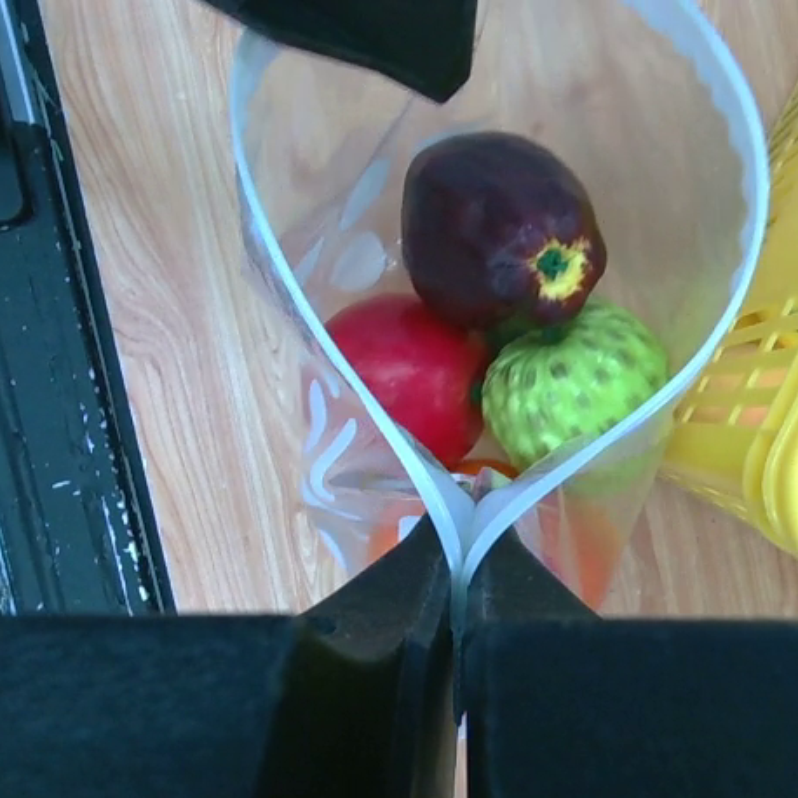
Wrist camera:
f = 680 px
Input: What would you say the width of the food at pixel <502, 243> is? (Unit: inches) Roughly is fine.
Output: 3 inches or so.
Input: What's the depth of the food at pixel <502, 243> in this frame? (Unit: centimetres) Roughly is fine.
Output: Somewhere near 22 centimetres.
